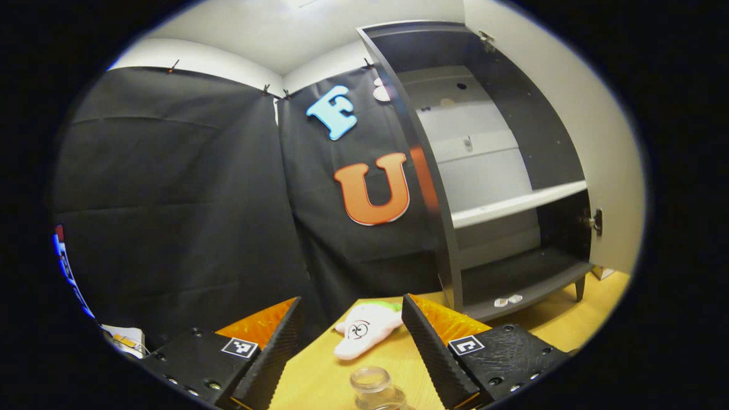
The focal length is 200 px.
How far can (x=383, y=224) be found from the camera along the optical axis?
2.440 feet

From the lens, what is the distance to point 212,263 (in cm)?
49.0

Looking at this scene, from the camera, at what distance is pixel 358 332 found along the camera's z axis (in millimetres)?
330

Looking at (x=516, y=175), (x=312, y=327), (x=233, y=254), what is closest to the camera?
(x=516, y=175)

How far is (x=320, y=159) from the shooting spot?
86.1cm

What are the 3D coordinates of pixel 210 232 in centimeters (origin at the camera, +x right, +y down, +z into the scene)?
(-52.1, 10.2, 51.9)

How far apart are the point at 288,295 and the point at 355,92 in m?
1.135

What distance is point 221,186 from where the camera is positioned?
1.951 feet

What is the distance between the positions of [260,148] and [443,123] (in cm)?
77.0

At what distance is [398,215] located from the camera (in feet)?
2.395

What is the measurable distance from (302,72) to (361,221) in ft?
6.552

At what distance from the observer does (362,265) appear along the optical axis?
29.39 inches

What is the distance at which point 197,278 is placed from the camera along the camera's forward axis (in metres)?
0.425

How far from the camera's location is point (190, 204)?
475mm

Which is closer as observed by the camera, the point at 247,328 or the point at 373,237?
the point at 247,328

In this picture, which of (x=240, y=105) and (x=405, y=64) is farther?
(x=240, y=105)

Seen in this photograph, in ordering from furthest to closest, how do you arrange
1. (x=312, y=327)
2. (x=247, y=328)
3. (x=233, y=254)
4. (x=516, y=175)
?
(x=312, y=327)
(x=233, y=254)
(x=516, y=175)
(x=247, y=328)

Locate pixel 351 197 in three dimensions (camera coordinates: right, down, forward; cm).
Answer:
(-5.2, -3.4, 79.0)

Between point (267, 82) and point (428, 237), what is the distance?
2089 millimetres

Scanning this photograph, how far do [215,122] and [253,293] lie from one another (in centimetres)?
80.1

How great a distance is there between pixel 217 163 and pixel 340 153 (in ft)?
1.725

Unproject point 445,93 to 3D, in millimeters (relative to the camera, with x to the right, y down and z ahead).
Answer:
(280, -438, 540)

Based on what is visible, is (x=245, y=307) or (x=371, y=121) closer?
(x=245, y=307)
